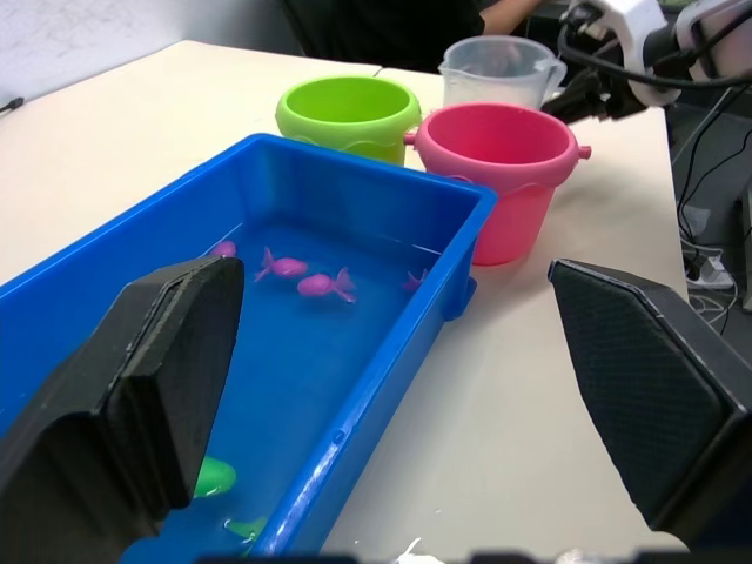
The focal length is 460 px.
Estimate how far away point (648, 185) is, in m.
0.438
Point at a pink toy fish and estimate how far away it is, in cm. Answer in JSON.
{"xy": [314, 287], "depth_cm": 31.2}
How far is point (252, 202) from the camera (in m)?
0.353
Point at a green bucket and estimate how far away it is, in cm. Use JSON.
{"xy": [350, 105], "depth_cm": 41.9}
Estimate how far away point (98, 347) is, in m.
0.062
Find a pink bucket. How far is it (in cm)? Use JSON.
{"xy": [512, 149], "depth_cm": 36.6}
